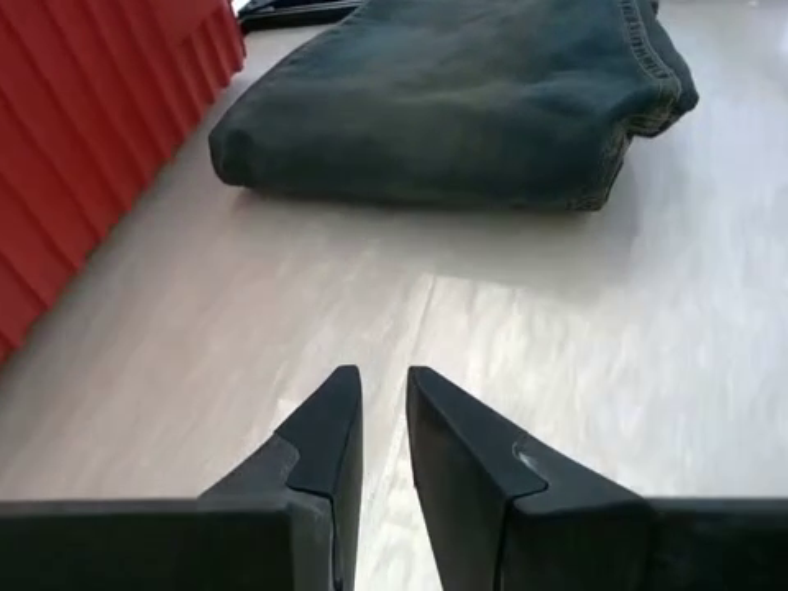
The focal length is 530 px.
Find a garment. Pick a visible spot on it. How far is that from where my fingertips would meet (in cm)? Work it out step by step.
Where the fingertips would meet: at (382, 393), depth ≈ 11.0 cm
Garment: at (453, 100), depth ≈ 31.7 cm
Forward = object depth - fingertip depth = 31.7 - 11.0 = 20.7 cm
Right of the fingertips ≈ 6.2 cm
Down from the fingertips ≈ -13.8 cm
Straight-line distance = √(forward² + right² + down²) = √(20.7² + 6.2² + (-13.8)²) = 25.6 cm
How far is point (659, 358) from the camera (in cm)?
23.8
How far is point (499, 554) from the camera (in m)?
0.060
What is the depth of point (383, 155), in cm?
32.5
